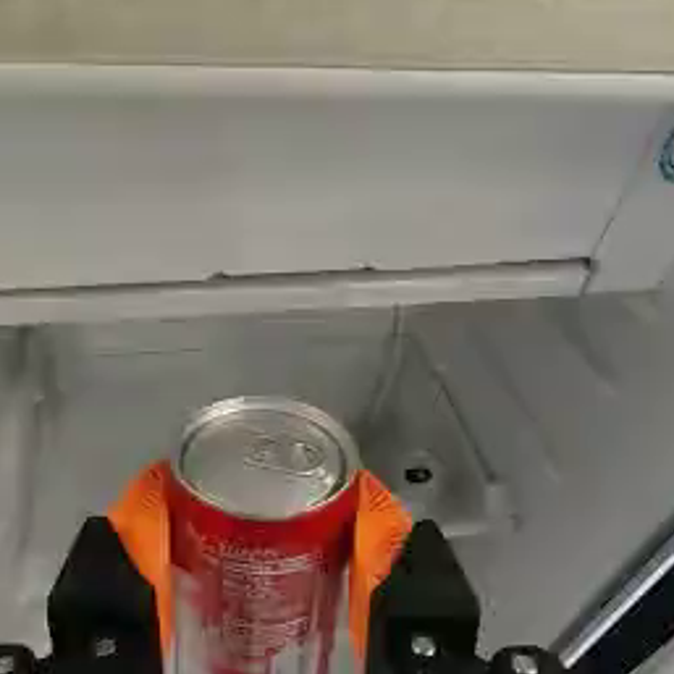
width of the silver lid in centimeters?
5.2
